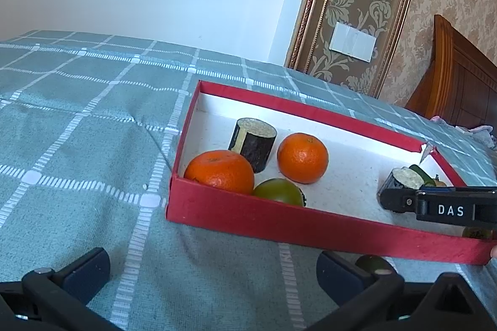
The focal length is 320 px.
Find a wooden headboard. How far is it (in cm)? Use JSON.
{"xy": [461, 88], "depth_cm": 98.3}
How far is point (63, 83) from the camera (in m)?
0.331
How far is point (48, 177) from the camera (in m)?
0.197
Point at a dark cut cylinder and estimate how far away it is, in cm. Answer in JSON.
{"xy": [253, 137], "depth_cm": 23.4}
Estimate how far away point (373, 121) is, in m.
0.476
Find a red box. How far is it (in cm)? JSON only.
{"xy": [344, 218], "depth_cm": 17.7}
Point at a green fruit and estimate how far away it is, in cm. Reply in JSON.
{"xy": [281, 190], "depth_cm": 19.0}
